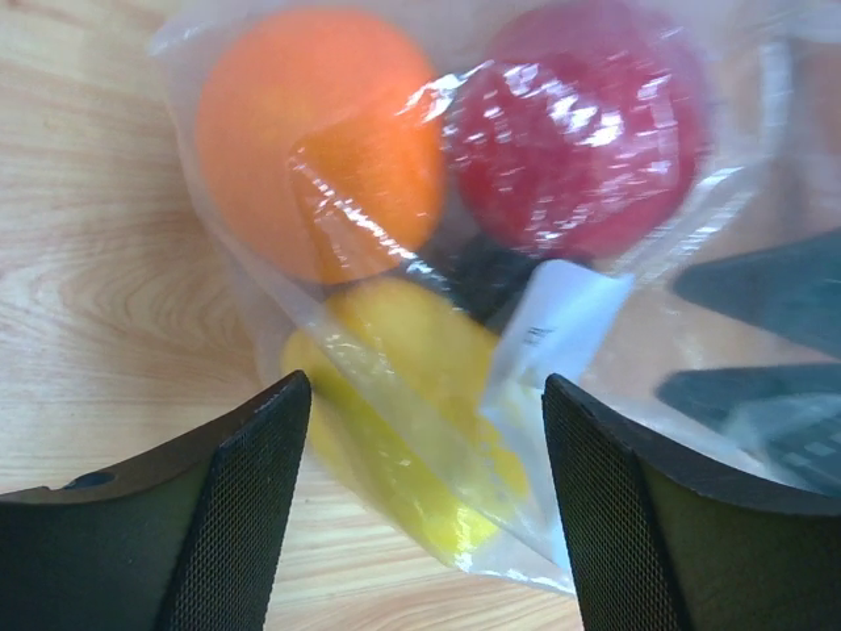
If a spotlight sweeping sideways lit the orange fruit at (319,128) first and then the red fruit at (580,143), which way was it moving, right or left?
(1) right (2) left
1
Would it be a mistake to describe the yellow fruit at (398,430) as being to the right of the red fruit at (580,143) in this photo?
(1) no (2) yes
2
